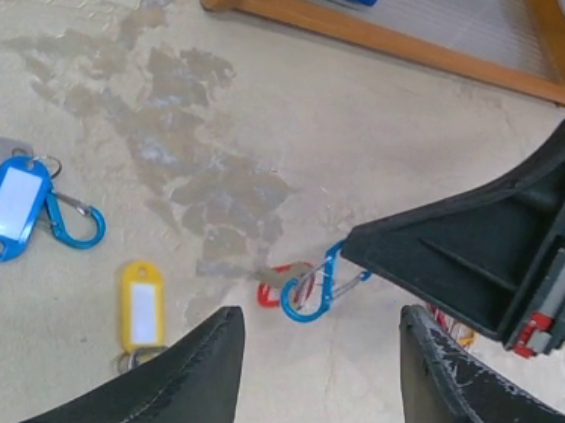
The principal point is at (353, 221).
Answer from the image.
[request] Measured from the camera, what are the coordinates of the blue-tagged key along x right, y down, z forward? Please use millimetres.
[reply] (-148, -16, 261)
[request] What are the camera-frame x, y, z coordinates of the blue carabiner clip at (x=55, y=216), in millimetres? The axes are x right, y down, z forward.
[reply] (-139, -2, 272)
